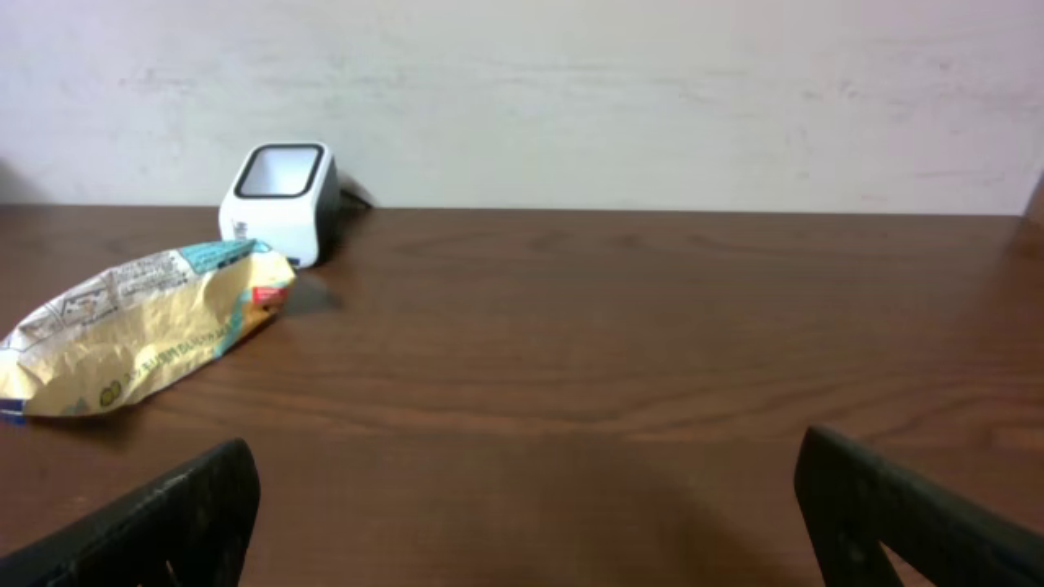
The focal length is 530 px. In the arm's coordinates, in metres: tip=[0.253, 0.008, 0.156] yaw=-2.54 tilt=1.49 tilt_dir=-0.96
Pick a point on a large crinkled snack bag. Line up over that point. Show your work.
Large crinkled snack bag: at (157, 315)
Where the gripper would land: below the picture
Offset right in the picture ≈ -0.241 m
Offset up in the picture ≈ 0.225 m
Picture right, in the arm's axes = (cos(yaw), sin(yaw)) = (cos(-2.54), sin(-2.54)) = (-0.824, -0.566)
Picture up, in the arm's axes = (-sin(yaw), cos(yaw)) = (0.566, -0.824)
Move = offset right × picture right + offset up × picture up = -0.241 × (-0.824, -0.566) + 0.225 × (0.566, -0.824) = (0.326, -0.049) m
Target = tip + move = (0.253, 0.008) + (0.326, -0.049) = (0.579, -0.041) m
Distance to move = √(0.326² + (-0.049)²) = 0.330 m
Lined up already (within 0.02 m)? 0.330 ≥ 0.02, so no
